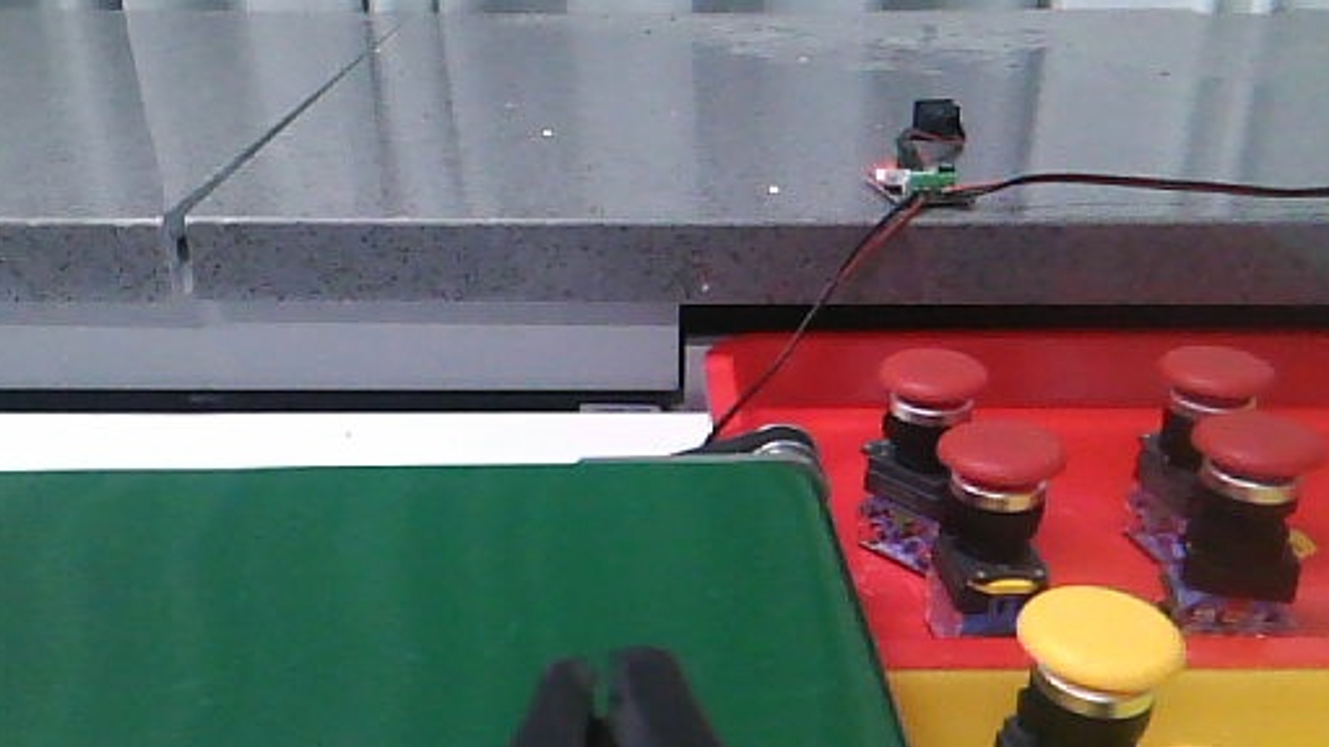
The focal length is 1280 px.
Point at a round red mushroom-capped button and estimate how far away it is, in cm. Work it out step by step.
Location: (1000, 454)
Edges: (940, 455), (1065, 455)
Span in pixels = 1065 - 940 = 125 px
Actual span ≈ 3.7 cm
Distance = focal length * actual span / span in pixels = 1280 * 3.7 / 125 = 37.9 cm
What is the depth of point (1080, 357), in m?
0.59
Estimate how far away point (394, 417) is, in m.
0.60
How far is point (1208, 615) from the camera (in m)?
0.42
